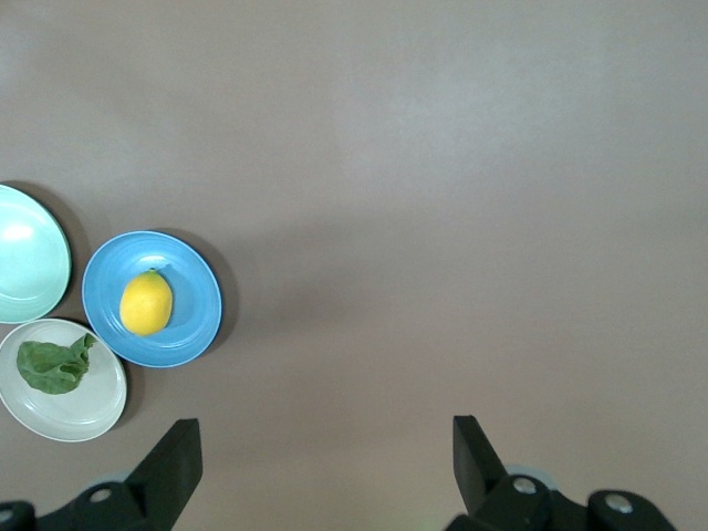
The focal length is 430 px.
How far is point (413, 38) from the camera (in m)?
0.52
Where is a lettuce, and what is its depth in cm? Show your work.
Location: (53, 366)
Opposite edges: (19, 370), (87, 362)
Apparent span = sqrt((87 - 19)^2 + (370 - 362)^2) = 68 px
True span: about 9.9 cm
Distance from the camera = focal length * true span / apparent span = 430 * 9.9 / 68 = 62.6 cm
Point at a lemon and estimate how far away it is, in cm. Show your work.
Location: (146, 302)
Opposite edges: (146, 272), (146, 335)
Apparent span = 335 - 272 = 63 px
True span: about 8.5 cm
Distance from the camera = focal length * true span / apparent span = 430 * 8.5 / 63 = 58.0 cm
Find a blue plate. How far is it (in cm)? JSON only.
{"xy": [188, 322], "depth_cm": 61.4}
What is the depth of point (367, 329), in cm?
61.2
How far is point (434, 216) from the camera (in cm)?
57.1
